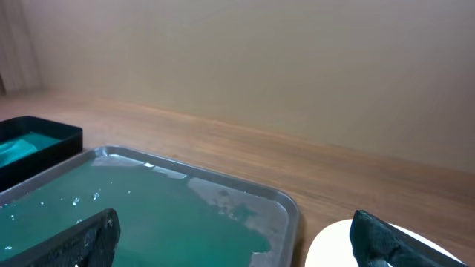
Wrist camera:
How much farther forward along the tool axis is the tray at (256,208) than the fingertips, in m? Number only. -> 0.214
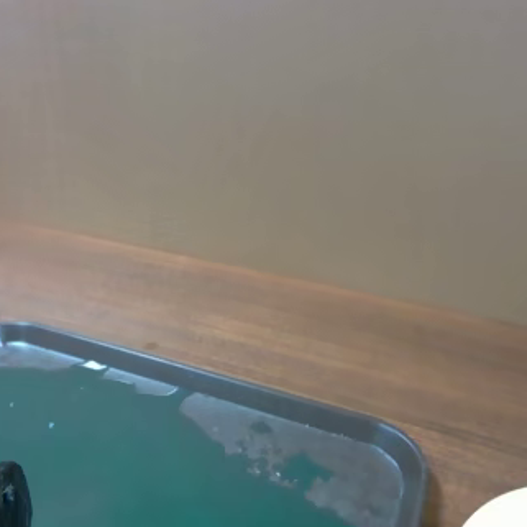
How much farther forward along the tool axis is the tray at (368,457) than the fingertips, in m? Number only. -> 0.220
